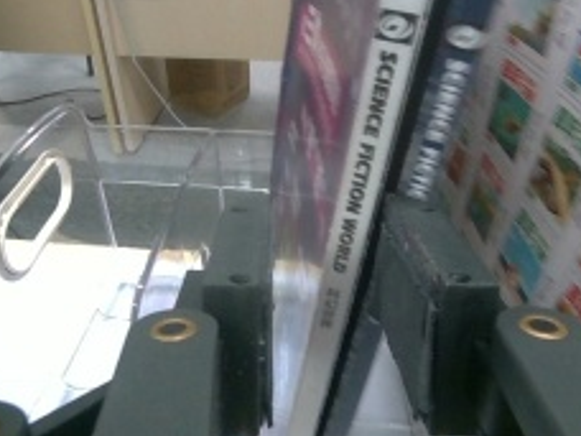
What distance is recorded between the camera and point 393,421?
1.019ft

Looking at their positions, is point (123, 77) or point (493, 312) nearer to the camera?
point (493, 312)

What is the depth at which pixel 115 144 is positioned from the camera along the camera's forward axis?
333mm

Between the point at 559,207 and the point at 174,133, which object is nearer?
the point at 559,207

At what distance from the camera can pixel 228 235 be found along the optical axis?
3.52 inches

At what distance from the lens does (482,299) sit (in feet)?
0.24

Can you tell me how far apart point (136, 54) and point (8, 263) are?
143.0 cm

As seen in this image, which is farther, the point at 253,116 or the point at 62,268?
the point at 253,116

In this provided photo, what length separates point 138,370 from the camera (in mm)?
62

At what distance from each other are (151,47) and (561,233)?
1536mm

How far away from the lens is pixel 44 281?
39.7cm

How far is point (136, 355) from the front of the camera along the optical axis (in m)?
0.06

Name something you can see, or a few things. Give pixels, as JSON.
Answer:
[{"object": "upright magazine", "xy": [337, 136]}]

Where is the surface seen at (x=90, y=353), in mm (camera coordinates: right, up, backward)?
(-125, -84, -345)

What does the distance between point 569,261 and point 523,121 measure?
0.05 m

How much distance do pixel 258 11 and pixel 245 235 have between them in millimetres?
1450

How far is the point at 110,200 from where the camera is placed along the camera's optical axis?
37.0 centimetres

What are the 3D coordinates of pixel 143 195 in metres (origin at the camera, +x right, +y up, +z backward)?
(-0.097, 0.015, -0.363)
